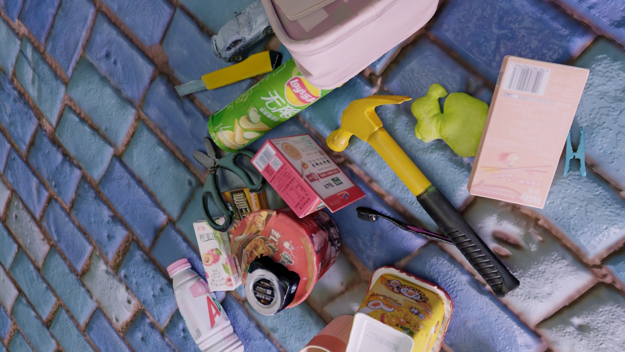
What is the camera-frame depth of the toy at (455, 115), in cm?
54.2
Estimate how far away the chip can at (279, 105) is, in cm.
64.0
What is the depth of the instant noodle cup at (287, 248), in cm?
64.3
